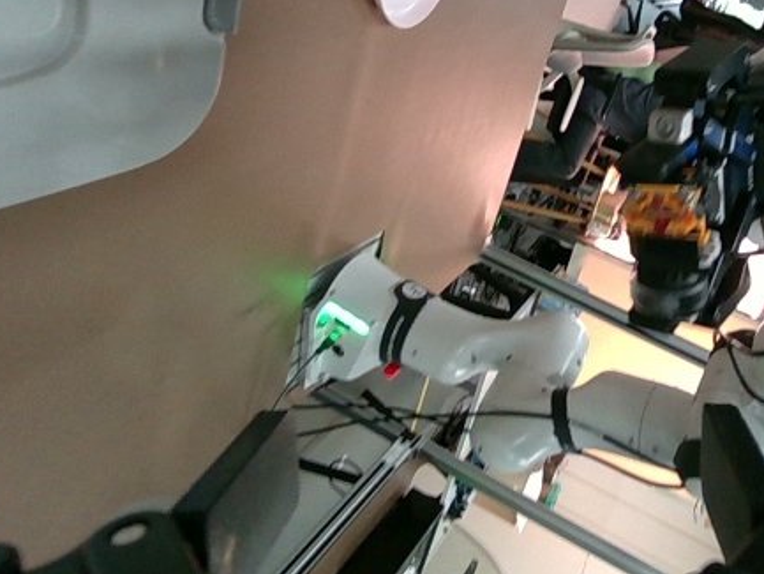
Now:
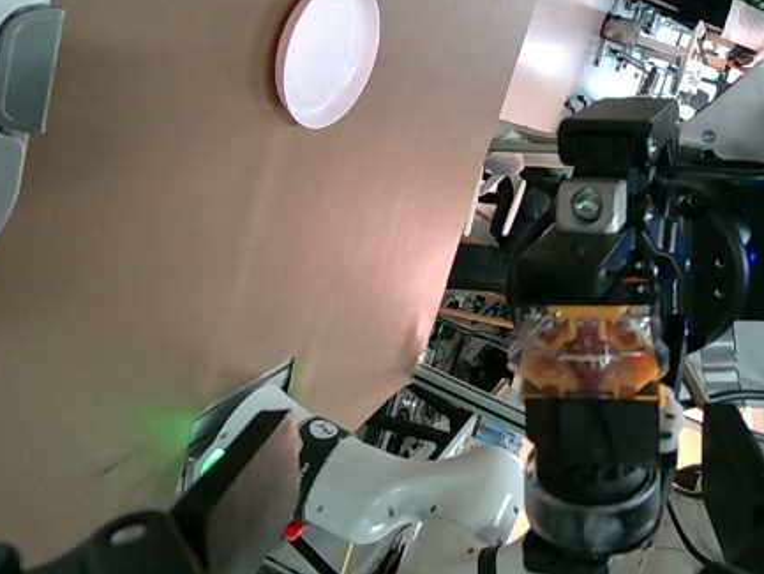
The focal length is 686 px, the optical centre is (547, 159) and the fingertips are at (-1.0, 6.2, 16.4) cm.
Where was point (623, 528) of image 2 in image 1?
[683, 306]
